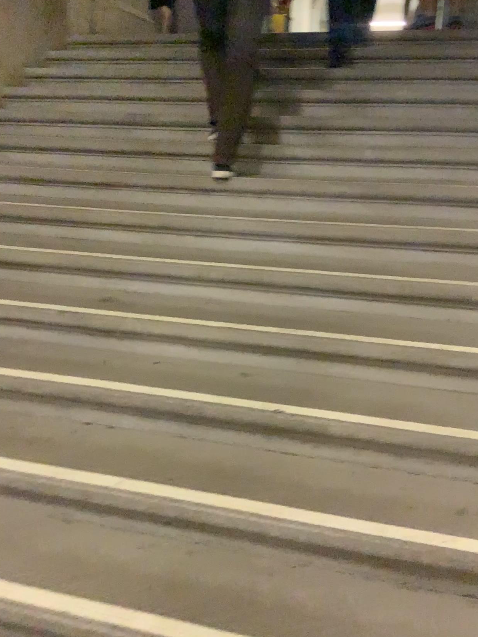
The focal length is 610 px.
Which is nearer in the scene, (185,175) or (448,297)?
(448,297)

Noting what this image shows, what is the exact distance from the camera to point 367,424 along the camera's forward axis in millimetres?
1913

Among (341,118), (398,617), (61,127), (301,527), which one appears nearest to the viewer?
(398,617)

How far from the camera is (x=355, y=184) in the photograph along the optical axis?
301 centimetres

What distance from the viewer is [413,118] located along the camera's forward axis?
3.47 m

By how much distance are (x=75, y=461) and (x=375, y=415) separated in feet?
3.22

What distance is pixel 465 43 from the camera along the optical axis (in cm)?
437

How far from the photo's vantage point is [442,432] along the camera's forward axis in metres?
1.87

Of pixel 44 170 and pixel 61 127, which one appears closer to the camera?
pixel 44 170

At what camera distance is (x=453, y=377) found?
2097 mm

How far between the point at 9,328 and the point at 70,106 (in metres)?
2.18

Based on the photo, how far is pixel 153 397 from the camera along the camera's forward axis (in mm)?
2106

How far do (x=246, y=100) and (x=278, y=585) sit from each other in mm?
2352

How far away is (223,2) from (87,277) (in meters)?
1.43

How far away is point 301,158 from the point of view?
10.7 ft

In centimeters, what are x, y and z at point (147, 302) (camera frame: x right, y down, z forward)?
(-38, -7, 254)

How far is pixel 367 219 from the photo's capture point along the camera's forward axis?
2782 mm

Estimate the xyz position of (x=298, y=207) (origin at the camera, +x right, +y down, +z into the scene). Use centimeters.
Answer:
(28, -52, 288)

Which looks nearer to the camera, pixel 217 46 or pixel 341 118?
pixel 217 46

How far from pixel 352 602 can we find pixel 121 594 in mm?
593

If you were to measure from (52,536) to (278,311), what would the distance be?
3.76 ft

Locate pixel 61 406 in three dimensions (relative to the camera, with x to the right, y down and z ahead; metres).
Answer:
(-0.63, 0.31, 2.17)

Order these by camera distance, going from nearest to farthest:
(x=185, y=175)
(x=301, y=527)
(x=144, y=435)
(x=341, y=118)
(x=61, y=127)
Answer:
(x=301, y=527) → (x=144, y=435) → (x=185, y=175) → (x=341, y=118) → (x=61, y=127)
